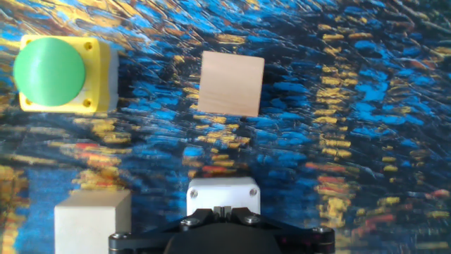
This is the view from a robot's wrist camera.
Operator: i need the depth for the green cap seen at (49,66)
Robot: I'd estimate 275 millimetres.
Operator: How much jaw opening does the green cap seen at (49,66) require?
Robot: I'd say 60 millimetres.
